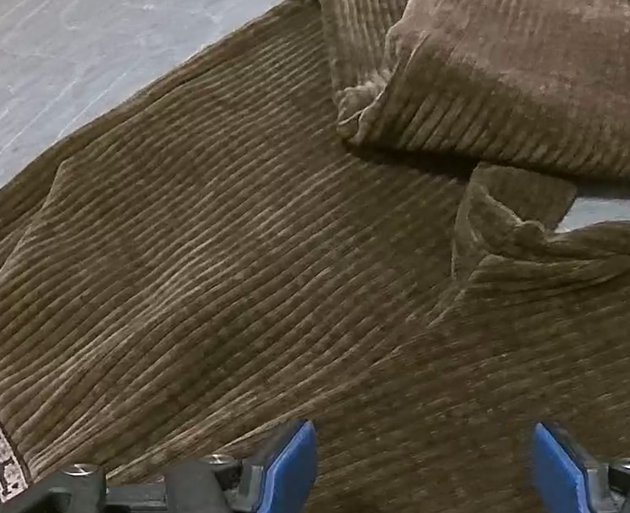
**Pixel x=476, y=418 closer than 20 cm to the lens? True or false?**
False

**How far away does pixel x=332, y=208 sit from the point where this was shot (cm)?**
30.1 cm.

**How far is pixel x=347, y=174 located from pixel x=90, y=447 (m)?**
My estimate is 0.175 m.

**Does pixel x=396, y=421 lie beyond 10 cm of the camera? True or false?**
True

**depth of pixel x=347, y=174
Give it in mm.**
Around 311 mm.

